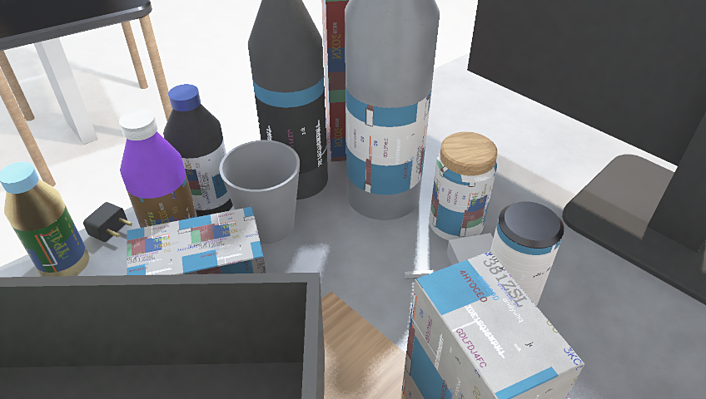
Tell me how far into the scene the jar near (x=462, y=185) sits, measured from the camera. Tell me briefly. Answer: The depth is 22.5 inches.
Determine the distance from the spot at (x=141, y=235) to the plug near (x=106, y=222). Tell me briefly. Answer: They're about 4.6 inches apart.
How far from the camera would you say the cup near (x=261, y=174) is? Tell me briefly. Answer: Its depth is about 25.4 inches.
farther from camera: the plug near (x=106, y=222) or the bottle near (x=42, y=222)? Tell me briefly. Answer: I'd go with the plug.
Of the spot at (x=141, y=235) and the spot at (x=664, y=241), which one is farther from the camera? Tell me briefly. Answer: The spot at (x=664, y=241) is farther.
